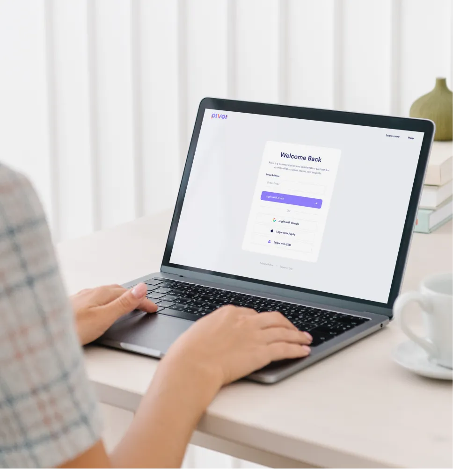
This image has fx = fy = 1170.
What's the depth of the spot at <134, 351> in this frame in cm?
Around 108 centimeters
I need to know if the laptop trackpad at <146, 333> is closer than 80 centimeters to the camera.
No
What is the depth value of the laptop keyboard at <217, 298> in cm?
Around 120 centimeters
